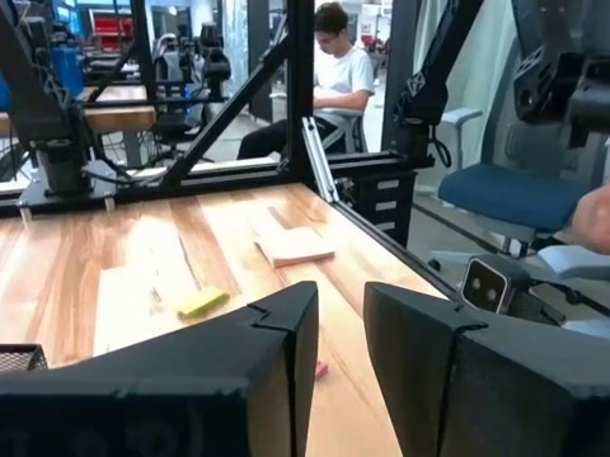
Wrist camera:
distance from camera to point (397, 368):
0.083 metres.
closer one (the table located at (205, 234), point (412, 282)):
Point (412, 282).
3D distance between point (477, 155) and the table located at (205, 234):
1.848 metres.
range to point (301, 22):
0.648 metres.
point (238, 304) observed depth:
0.403 metres.
viewer distance to point (394, 376):
0.084 metres.
